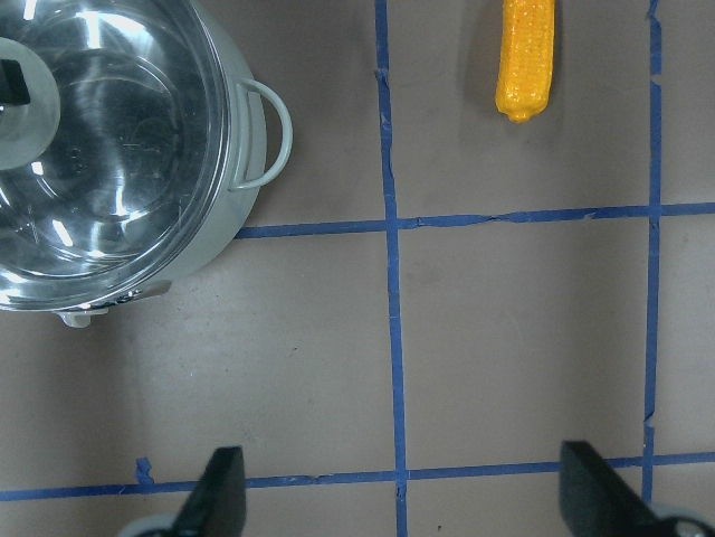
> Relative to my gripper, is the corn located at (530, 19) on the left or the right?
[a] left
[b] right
b
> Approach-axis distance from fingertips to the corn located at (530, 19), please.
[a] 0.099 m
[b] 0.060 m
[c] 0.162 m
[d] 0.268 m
d
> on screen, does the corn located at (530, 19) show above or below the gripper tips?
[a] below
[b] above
b
